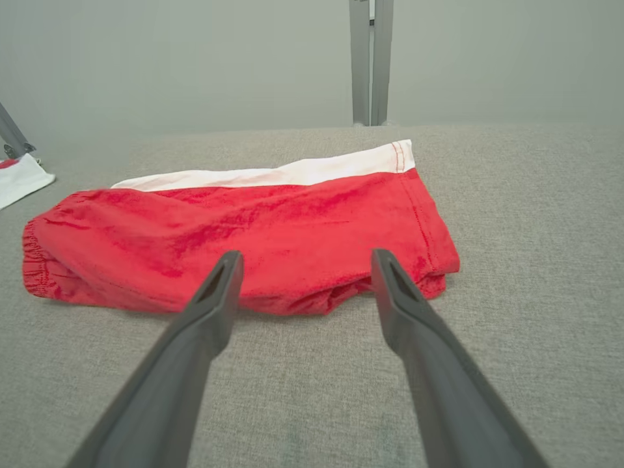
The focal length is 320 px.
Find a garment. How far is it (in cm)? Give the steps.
Pixel: (126, 245)
Endpoints: (23, 274), (439, 216)
Size in pixels = √((439 - 23)² + (274 - 216)²) = 420 px
True size ≈ 32.4 cm
Distance from the camera = focal length × true size / size in pixels = 320 × 32.4 / 420 = 24.7 cm
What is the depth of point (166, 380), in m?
0.064
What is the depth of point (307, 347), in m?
0.202
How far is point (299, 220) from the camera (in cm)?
26.2
